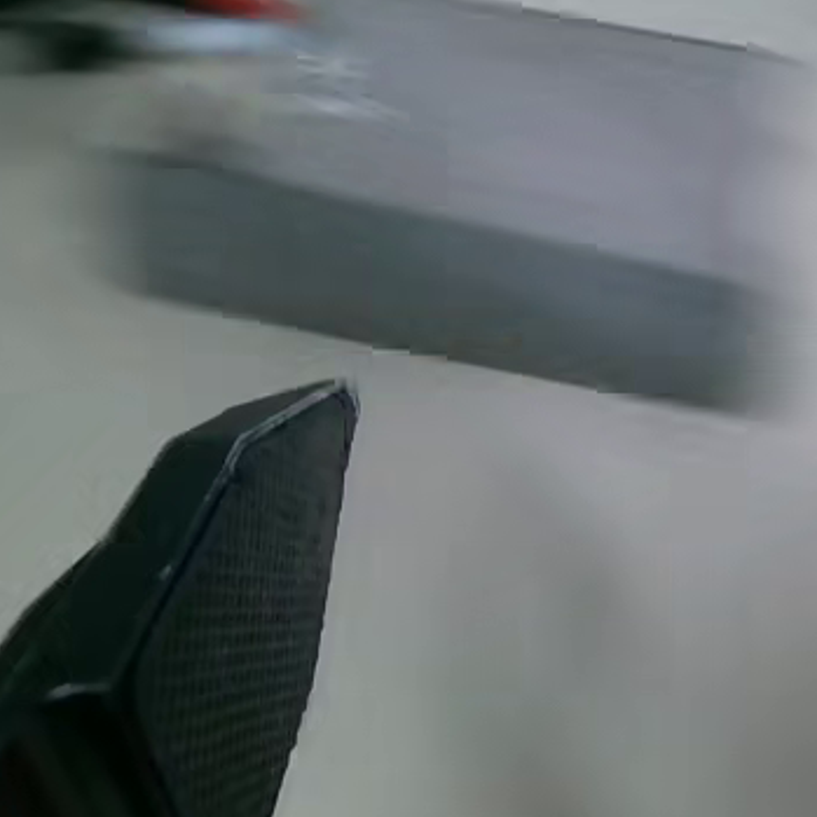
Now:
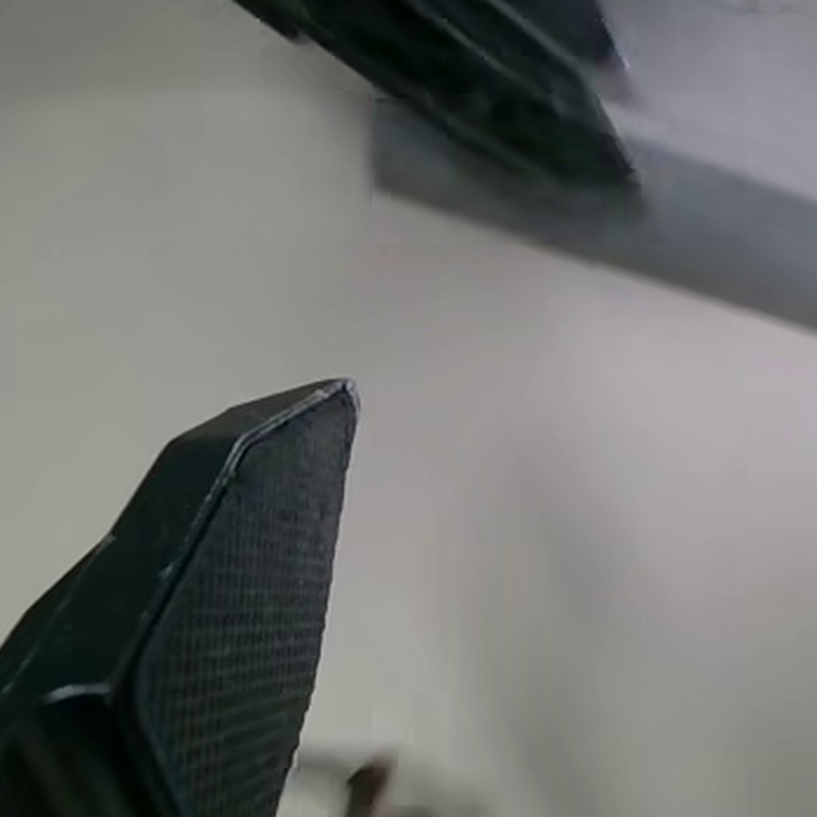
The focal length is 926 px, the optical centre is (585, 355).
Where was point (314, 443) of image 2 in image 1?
on the gripper
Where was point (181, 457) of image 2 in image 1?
on the gripper
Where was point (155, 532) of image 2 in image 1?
on the gripper
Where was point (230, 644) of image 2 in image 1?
on the gripper
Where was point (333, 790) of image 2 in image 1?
out of view
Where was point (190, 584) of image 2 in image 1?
on the gripper
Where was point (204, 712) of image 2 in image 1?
on the gripper
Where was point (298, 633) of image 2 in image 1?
on the gripper
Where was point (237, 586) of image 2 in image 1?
on the gripper
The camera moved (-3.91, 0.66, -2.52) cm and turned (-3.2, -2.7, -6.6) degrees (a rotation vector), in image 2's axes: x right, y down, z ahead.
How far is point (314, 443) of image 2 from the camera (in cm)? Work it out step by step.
In image 1: it moves with the camera, so can't triangulate
Depth by eye ≈ 8.8 cm
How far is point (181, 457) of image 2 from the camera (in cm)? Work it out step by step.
In image 1: it moves with the camera, so can't triangulate
Depth by eye ≈ 7.2 cm
